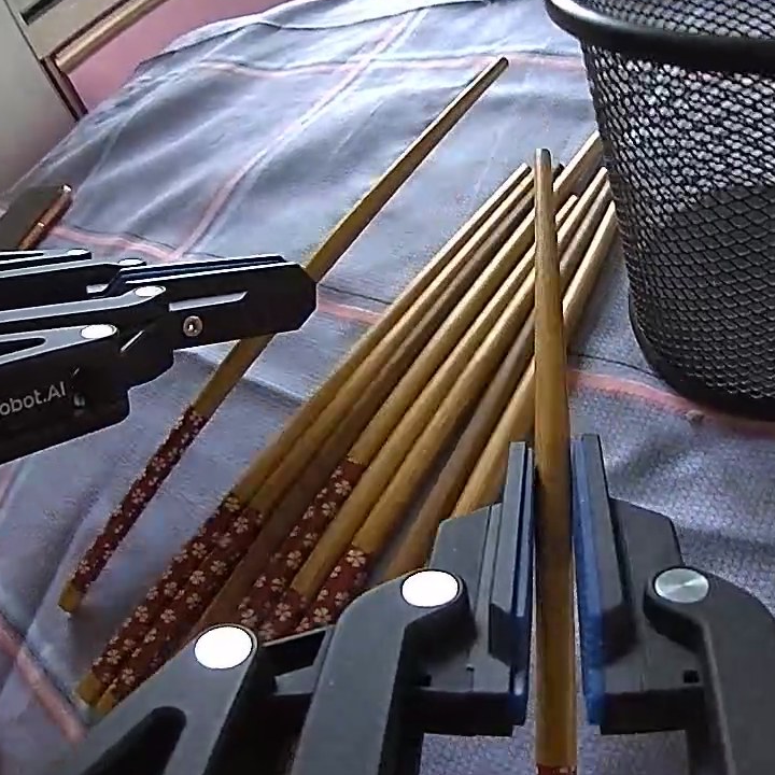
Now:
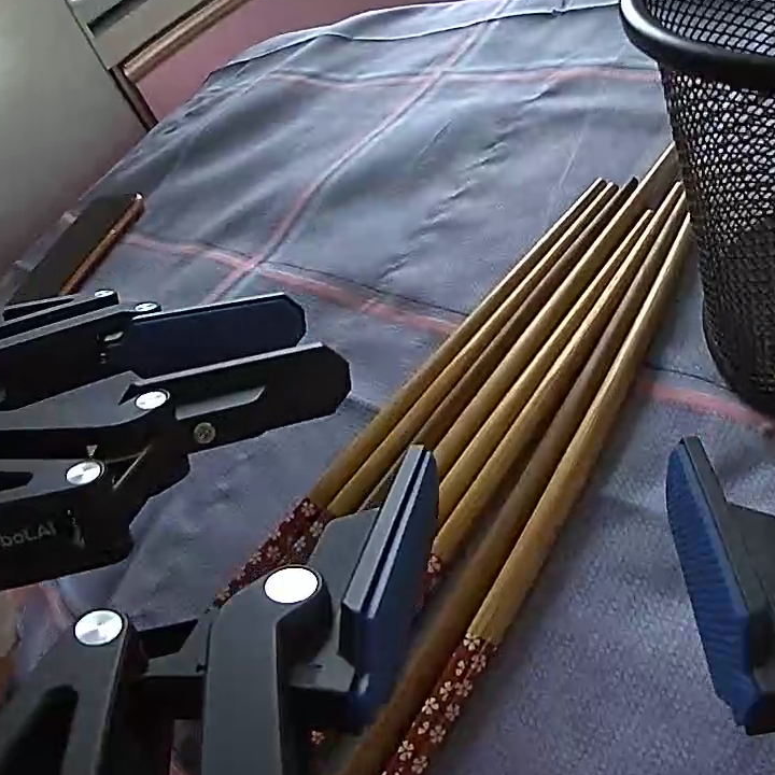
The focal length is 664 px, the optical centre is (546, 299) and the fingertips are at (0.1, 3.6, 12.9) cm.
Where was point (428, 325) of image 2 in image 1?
[351, 314]
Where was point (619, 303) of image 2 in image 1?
[543, 288]
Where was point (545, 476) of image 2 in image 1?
[471, 462]
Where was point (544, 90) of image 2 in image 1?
[472, 77]
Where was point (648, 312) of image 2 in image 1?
[573, 298]
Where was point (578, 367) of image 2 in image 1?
[502, 354]
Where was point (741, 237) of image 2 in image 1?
[664, 219]
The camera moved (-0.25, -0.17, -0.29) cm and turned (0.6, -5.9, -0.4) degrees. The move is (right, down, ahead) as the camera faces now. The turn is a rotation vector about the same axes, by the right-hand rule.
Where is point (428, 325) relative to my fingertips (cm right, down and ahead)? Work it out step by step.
In image 1: (351, 314)
Lens distortion: small
Corrected for the turn = (351, 314) rotated by (-0.6, 5.9, 0.4) degrees = (423, 319)
Parallax in y = 319 - 325 = -6 px, too small to triangulate
Depth by eye ≈ 21.6 cm
Right of the camera = (x - centre x) × depth / focal length = (428 - 546) × 21.6 / 664 = -3.8 cm
Down from the camera = (y - centre y) × depth / focal length = (325 - 299) × 21.6 / 664 = 0.8 cm
From the fingertips = (right, down, depth) - fingertips = (-3.8, 0.8, 21.6) - (0.1, 3.6, 12.9) = (-3.9, -2.8, 8.7) cm
If I closed now, would that point be between the fingertips? no
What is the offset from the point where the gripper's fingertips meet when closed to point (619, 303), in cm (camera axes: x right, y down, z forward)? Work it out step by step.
In image 1: (543, 288)
Lens distortion: small
Corrected for the turn = (543, 288) rotated by (-0.6, 5.9, 0.4) degrees = (612, 295)
Parallax in y = 295 - 303 = -8 px, too small to triangulate
Depth by eye ≈ 19.5 cm
Right of the camera = (x - centre x) × depth / focal length = (619 - 546) × 19.5 / 664 = 2.1 cm
Down from the camera = (y - centre y) × depth / focal length = (303 - 299) × 19.5 / 664 = 0.1 cm
From the fingertips = (right, down, depth) - fingertips = (2.1, 0.1, 19.5) - (0.1, 3.6, 12.9) = (2.0, -3.5, 6.6) cm
If I closed now, would that point be between the fingertips? no
